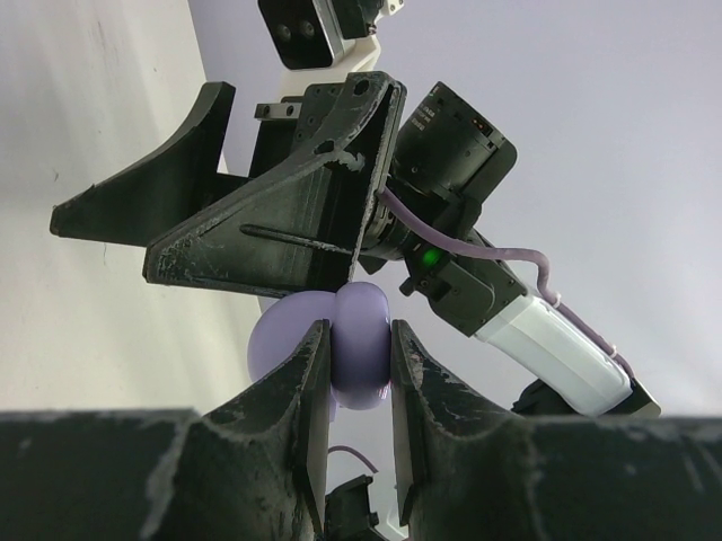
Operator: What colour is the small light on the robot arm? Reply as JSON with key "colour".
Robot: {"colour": "green"}
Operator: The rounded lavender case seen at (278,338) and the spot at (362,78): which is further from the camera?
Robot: the spot at (362,78)
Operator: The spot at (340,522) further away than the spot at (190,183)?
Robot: yes
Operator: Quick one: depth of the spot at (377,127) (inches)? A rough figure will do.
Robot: 7 in
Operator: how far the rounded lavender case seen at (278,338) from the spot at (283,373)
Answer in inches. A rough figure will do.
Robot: 2 in
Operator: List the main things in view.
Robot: Gripper fingers, rounded lavender object, robot arm, cable, pale surface
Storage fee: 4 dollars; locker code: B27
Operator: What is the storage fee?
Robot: 4 dollars
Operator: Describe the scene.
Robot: A gripper's dark fingers are closed around a smooth, rounded lavender object. Beyond it is a black and white robot arm with a black gripper and a cable running along it. The background is a pale surface and a plain greyish wall.
